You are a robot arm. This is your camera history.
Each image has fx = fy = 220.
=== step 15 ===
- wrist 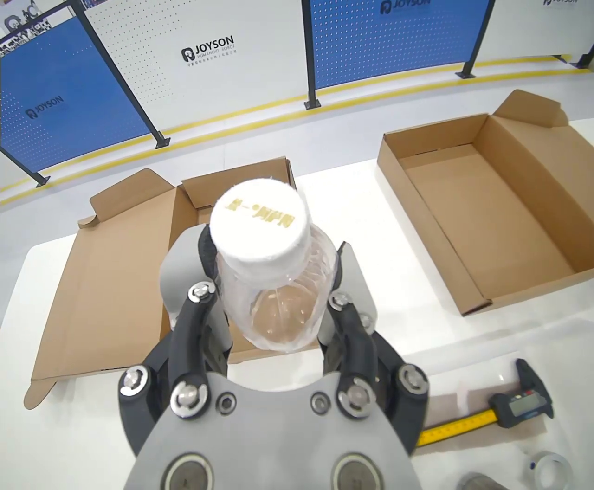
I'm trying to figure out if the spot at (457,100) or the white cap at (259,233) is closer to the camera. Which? white cap at (259,233)
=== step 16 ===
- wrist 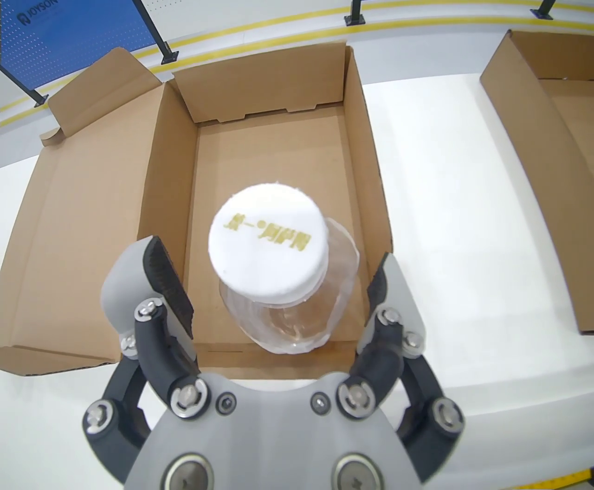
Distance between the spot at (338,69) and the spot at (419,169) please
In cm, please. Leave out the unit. 14.5
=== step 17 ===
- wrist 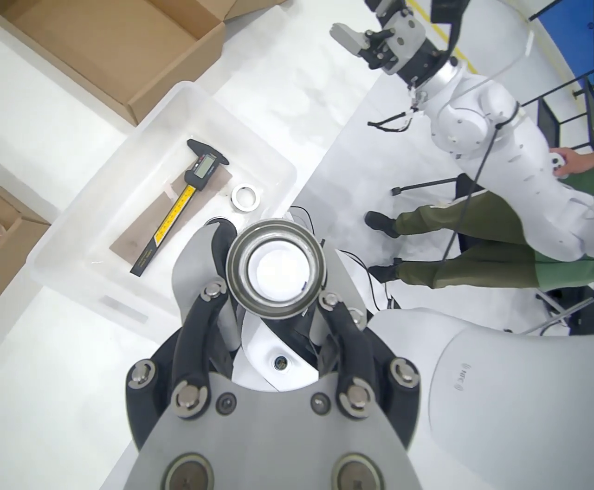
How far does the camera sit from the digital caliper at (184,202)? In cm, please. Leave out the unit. 35.2
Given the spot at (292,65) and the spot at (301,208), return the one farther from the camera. spot at (301,208)
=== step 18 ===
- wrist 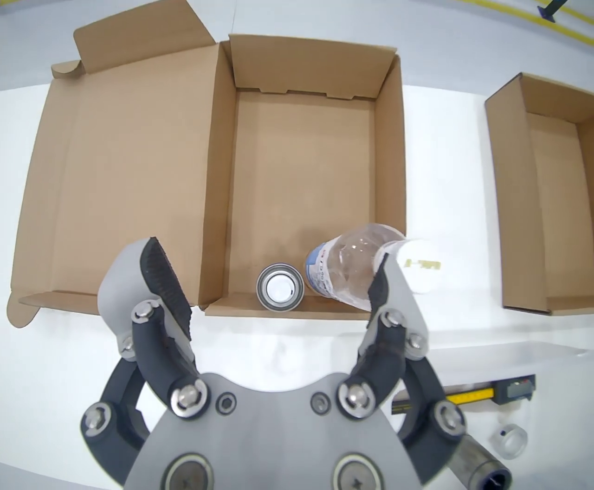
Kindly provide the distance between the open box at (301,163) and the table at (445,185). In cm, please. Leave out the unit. 21.1
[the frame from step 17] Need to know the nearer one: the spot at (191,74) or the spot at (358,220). spot at (191,74)
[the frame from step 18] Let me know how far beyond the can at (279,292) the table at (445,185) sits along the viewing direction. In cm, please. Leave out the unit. 12.4
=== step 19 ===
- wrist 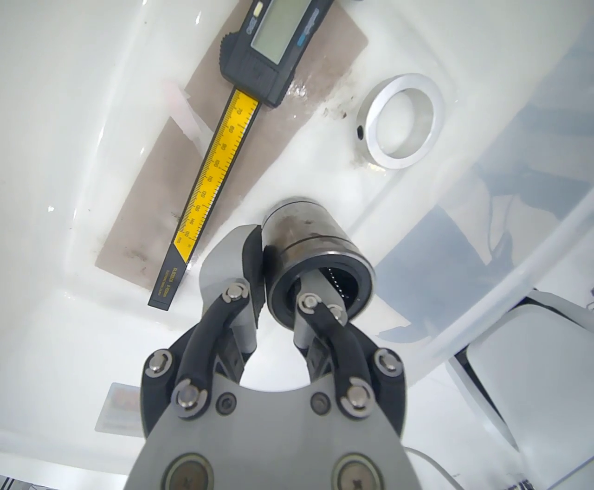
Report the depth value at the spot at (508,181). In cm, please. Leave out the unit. 16.8
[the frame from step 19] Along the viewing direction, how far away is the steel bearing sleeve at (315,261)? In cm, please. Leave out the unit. 10.1
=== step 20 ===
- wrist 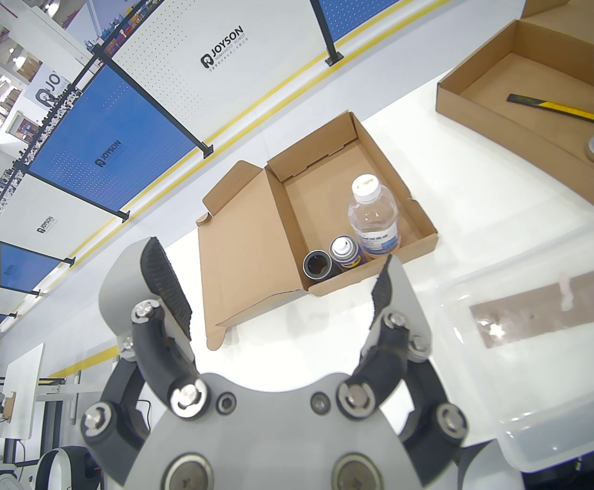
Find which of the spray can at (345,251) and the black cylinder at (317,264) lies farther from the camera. black cylinder
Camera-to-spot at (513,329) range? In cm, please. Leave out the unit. 27.9
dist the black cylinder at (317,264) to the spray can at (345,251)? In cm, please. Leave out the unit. 6.9
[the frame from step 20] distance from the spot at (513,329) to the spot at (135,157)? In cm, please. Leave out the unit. 294.1
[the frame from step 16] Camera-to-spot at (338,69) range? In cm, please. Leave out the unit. 24.3
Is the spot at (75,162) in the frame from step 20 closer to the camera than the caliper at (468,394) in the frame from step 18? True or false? False
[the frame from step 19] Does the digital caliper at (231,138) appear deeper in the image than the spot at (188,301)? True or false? False
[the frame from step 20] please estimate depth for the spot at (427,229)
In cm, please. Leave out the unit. 33.4
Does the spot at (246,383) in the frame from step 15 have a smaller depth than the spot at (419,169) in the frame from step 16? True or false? False
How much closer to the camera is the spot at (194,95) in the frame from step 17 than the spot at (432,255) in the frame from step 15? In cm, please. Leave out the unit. 4.5
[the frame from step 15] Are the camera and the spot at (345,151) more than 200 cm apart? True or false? False
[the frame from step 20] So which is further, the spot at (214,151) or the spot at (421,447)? spot at (214,151)
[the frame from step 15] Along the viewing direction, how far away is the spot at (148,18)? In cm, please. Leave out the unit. 138.7
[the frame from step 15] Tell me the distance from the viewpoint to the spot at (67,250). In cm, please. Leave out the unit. 47.7
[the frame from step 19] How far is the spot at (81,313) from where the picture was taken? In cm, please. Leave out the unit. 17.5
